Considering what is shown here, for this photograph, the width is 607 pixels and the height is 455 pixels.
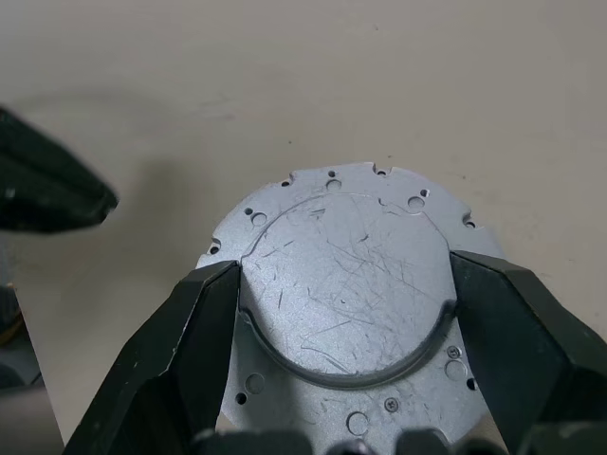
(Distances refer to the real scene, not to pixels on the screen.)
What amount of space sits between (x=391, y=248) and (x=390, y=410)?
39 mm

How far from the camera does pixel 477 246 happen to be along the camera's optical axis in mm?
99

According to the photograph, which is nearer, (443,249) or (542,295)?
(542,295)

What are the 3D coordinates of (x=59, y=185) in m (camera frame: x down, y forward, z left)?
(-0.010, 0.092, 0.059)

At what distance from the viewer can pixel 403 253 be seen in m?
0.096

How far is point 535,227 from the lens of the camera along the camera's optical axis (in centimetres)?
13.7

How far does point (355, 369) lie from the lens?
3.45 inches

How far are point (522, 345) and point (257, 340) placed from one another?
0.057m

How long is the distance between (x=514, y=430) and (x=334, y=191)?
69 millimetres

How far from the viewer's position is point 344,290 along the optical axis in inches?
3.79

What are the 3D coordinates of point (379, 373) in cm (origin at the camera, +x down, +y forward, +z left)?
(3.4, 8.7, -1.9)

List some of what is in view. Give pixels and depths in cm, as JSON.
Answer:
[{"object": "lid", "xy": [346, 293], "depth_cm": 9.6}]

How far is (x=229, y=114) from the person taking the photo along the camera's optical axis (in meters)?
0.174

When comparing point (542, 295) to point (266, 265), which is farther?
point (266, 265)

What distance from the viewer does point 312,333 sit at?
0.092 metres

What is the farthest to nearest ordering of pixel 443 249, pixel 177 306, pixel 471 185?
pixel 471 185, pixel 443 249, pixel 177 306

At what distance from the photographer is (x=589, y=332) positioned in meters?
0.065
